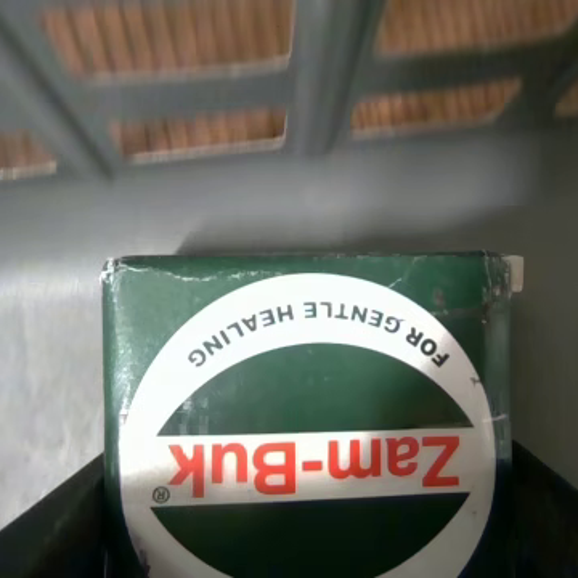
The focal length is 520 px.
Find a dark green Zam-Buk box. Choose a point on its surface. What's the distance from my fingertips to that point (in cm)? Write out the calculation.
Where the fingertips would meet: at (296, 474), depth ≈ 9.5 cm
Dark green Zam-Buk box: at (307, 370), depth ≈ 7.2 cm
Ahead = object depth − fingertip depth = 7.2 − 9.5 = -2.3 cm
Right of the fingertips ≈ 0.2 cm
Down from the fingertips ≈ -2.3 cm
Straight-line distance = √(ahead² + right² + down²) = √((-2.3)² + 0.2² + (-2.3)²) = 3.3 cm
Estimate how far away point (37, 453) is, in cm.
9.6
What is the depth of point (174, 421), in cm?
7.1
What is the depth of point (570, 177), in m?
0.11
